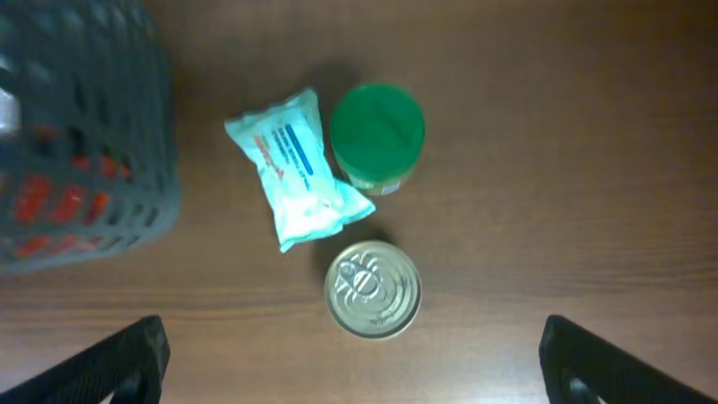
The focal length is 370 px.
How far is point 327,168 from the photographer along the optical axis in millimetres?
305

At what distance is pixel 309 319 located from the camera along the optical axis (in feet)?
1.03

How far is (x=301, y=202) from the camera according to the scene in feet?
0.98

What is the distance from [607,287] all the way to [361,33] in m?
0.32

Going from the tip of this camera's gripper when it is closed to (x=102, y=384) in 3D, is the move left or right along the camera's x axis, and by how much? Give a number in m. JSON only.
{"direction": "left", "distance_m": 0.050}

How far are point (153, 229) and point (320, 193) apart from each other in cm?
14.1

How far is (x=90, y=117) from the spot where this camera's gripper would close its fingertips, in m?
0.20

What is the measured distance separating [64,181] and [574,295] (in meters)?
0.37

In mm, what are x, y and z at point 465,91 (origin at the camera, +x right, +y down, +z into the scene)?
(102, -103, 340)

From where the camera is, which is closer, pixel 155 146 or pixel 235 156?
pixel 155 146

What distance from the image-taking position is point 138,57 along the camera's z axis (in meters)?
0.27

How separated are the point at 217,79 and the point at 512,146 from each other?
0.941ft

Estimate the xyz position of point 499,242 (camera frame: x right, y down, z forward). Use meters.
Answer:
(0.126, 0.037, 0.318)

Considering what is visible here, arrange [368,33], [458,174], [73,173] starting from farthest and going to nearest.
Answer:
[368,33], [458,174], [73,173]

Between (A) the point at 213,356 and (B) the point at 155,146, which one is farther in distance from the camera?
(A) the point at 213,356

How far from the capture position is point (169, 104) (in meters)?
0.34

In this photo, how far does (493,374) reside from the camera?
301mm

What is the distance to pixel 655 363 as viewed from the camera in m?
0.30

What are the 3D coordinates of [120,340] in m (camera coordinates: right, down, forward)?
(-0.050, 0.030, 0.077)

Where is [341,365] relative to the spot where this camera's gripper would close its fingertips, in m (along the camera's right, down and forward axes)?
(-0.012, 0.104, 0.213)

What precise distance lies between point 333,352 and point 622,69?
0.37m

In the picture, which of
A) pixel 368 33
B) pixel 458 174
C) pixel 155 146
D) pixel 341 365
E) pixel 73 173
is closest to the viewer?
pixel 73 173

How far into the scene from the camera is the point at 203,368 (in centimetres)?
31.2

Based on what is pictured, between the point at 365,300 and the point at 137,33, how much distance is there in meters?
0.27

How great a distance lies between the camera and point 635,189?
32.0 centimetres

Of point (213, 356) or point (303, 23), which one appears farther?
point (303, 23)

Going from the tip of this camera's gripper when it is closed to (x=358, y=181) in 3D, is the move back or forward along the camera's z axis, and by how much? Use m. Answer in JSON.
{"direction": "forward", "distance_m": 0.179}
